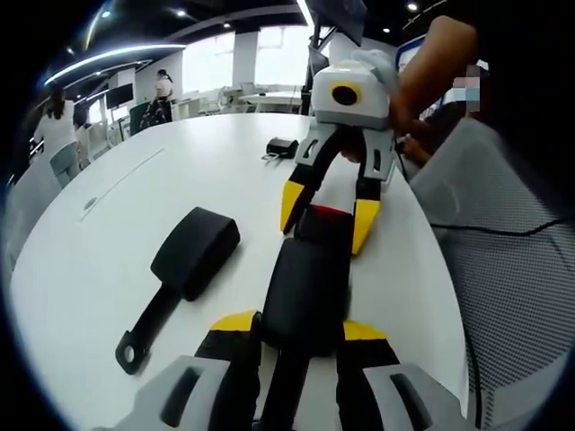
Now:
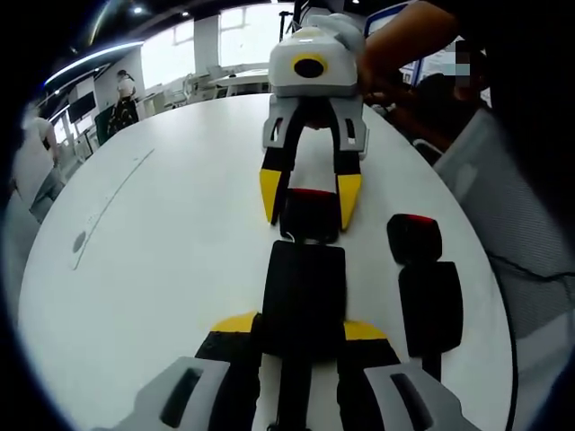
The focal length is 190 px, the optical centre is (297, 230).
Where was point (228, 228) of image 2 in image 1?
[182, 205]
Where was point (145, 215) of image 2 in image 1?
[139, 192]
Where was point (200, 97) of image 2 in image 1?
[234, 110]
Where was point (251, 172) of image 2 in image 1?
[219, 171]
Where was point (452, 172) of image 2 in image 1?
[427, 187]
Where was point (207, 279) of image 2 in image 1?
[154, 233]
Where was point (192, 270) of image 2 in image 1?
[149, 227]
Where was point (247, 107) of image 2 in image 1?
[252, 123]
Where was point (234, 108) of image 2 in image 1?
[242, 123]
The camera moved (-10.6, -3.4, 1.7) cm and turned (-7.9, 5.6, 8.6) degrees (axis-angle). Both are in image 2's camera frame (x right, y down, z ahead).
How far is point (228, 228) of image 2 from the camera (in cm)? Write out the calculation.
Match in image 1: (182, 205)
Lens distortion: too large to triangulate
Estimated depth ≈ 17.4 cm
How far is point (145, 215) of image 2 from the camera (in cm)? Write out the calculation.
Match in image 1: (139, 192)
Lens distortion: too large to triangulate
Estimated depth ≈ 18.1 cm
